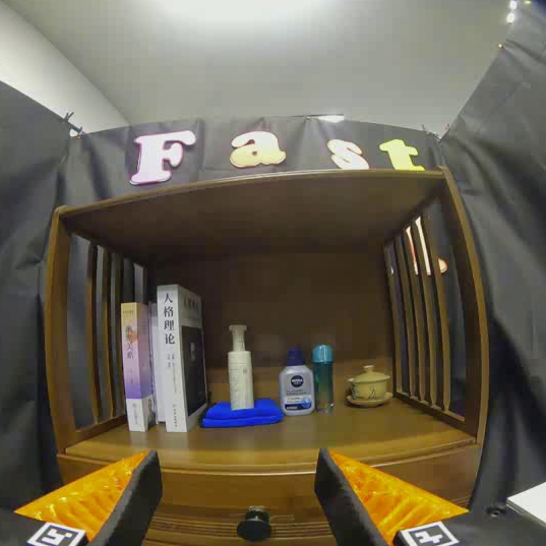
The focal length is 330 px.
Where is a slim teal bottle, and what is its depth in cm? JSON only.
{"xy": [321, 354], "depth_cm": 59.3}
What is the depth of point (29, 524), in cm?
6.2
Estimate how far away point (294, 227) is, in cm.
56.1
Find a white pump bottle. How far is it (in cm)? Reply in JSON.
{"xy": [240, 357], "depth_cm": 60.6}
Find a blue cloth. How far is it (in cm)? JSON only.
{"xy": [222, 415], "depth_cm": 53.7}
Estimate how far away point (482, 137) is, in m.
1.06
